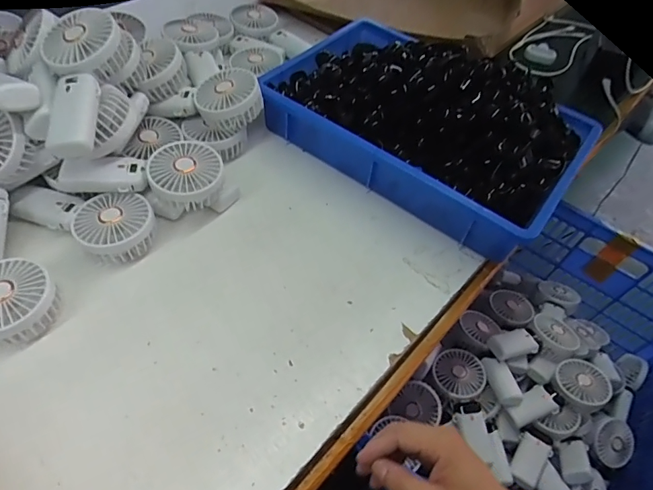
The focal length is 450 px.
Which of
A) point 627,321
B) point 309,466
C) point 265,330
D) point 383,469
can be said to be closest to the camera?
point 383,469

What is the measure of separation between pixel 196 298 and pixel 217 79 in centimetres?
30.3

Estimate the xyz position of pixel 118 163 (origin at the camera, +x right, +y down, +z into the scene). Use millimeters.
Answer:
(-248, -97, 537)

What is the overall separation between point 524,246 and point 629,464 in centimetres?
49.7

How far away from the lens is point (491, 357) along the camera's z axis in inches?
31.62

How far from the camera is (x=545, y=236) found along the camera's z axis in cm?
105.2

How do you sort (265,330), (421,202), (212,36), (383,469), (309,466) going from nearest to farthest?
(383,469) → (309,466) → (265,330) → (421,202) → (212,36)

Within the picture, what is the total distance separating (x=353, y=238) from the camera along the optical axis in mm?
584

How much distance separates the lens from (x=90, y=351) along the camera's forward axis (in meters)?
0.47

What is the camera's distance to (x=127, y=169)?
1.757 ft

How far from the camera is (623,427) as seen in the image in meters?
0.88

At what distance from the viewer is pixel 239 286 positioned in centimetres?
52.8

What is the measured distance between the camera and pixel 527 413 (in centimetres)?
76.8

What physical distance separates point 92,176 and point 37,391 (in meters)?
0.24

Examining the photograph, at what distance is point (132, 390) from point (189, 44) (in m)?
0.53

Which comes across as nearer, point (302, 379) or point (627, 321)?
point (302, 379)

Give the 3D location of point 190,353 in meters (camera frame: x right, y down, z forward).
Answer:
(-0.142, 0.113, 0.471)

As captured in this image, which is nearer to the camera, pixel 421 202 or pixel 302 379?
pixel 302 379

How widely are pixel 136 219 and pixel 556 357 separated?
74.0cm

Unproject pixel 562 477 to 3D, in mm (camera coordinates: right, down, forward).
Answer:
(394, 388, 752)

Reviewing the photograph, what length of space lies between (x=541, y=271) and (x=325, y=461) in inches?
35.59

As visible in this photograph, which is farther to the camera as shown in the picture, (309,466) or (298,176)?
(298,176)

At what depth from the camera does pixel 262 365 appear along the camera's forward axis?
0.47 m
